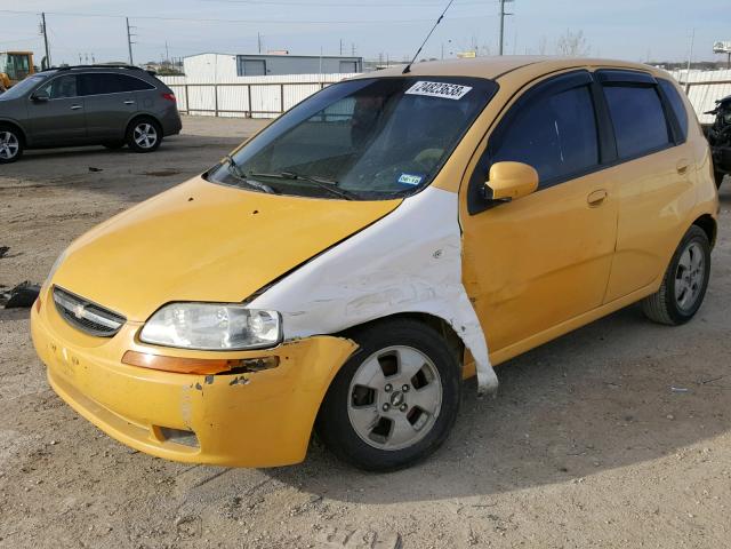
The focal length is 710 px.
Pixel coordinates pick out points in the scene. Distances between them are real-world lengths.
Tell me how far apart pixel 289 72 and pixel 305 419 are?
167ft

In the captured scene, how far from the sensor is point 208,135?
20359 millimetres

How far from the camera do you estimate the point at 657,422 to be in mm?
3533

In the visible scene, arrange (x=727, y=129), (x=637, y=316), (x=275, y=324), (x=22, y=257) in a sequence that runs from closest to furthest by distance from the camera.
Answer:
(x=275, y=324) < (x=637, y=316) < (x=22, y=257) < (x=727, y=129)

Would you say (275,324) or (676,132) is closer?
(275,324)

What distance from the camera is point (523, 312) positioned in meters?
3.49

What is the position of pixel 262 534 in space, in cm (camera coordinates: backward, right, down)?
(-269, -39, 99)

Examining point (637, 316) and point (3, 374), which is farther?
point (637, 316)

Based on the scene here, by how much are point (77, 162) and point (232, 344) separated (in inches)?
479

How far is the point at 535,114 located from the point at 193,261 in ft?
6.14

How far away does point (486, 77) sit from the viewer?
3598mm

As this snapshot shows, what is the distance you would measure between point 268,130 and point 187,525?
2.36 m

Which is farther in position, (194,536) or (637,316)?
(637,316)

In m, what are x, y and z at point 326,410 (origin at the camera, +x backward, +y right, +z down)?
(-2.80, -0.16, 0.54)

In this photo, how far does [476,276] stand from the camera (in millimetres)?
3195

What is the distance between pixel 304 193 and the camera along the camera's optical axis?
3.34m

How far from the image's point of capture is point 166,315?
2.65 m

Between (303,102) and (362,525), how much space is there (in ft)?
8.72

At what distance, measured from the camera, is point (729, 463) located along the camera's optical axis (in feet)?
10.4

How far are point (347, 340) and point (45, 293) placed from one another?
61.2 inches

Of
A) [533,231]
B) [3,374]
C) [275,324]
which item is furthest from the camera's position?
[3,374]

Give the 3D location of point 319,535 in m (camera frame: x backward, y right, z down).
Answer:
(-2.68, -0.18, 0.99)

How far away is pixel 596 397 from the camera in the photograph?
3811 millimetres
